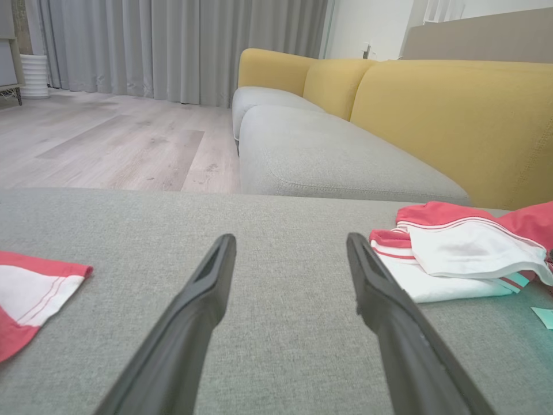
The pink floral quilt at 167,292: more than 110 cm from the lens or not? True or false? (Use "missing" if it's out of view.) missing
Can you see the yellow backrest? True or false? True.
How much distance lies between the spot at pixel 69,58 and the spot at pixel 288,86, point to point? About 237 cm.
